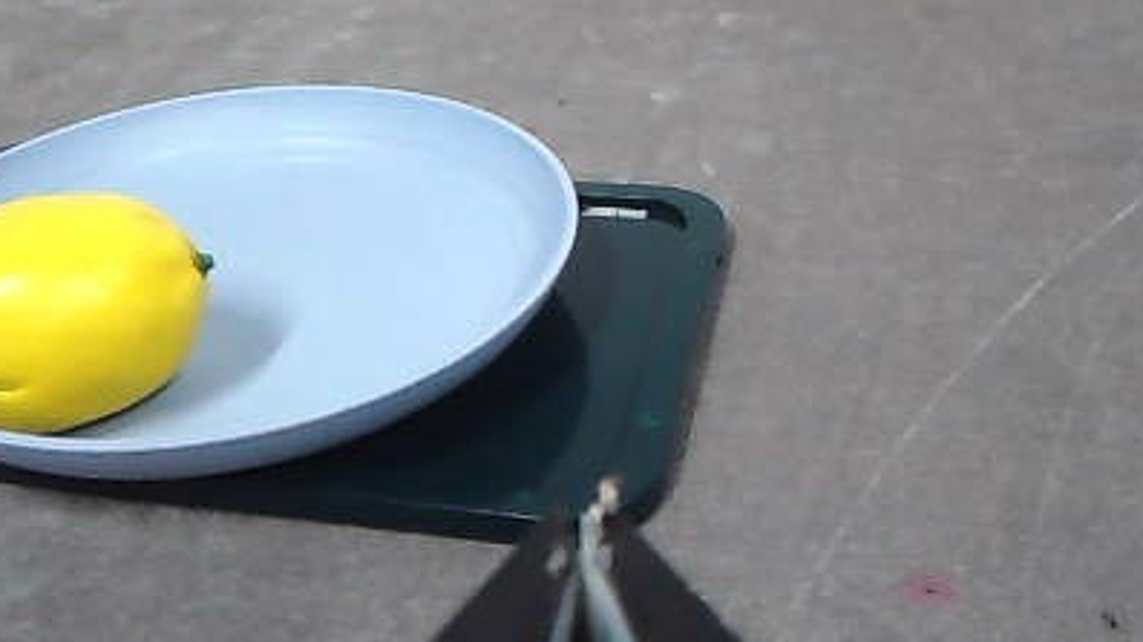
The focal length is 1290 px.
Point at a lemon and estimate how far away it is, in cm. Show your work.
Pixel: (44, 312)
Opposite edges: (40, 197), (40, 430)
Apparent span = 430 - 197 = 233 px
Actual span ~ 5.7 cm
Distance from the camera = focal length * actual span / apparent span = 1290 * 5.7 / 233 = 31.6 cm
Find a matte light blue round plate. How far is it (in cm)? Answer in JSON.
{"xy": [390, 231], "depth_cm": 40.0}
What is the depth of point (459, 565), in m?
0.299
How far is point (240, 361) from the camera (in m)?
0.352
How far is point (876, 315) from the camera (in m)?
0.376
